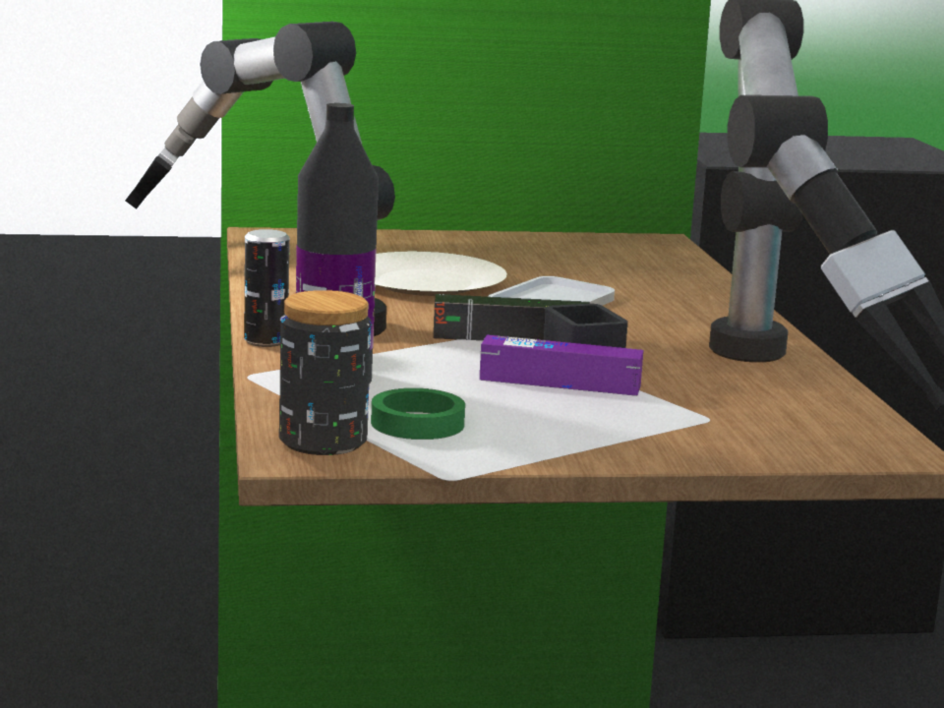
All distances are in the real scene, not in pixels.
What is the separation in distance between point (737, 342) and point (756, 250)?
0.377ft

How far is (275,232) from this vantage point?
201.5cm

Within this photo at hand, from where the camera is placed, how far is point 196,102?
2.252 m

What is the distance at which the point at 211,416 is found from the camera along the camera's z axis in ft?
14.460

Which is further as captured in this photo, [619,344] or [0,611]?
[0,611]

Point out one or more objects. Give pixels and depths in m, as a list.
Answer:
- plate (434, 272): 2.401 m
- box (560, 365): 1.915 m

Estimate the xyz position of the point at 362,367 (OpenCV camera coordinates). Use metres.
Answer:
(-0.108, 0.013, 1.666)

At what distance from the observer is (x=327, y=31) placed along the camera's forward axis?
204.1 centimetres

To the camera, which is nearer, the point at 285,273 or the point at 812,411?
the point at 812,411

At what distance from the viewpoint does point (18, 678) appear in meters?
3.002

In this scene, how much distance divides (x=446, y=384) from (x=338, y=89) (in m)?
0.400

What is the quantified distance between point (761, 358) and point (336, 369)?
0.636 m

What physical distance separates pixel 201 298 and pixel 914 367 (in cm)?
414.1

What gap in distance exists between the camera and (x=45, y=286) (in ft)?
18.290

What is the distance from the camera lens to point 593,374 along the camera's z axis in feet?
6.269

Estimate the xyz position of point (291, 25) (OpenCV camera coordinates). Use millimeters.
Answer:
(-217, -395, 2028)

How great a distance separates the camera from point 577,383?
1.917 meters

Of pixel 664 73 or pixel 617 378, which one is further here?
pixel 664 73
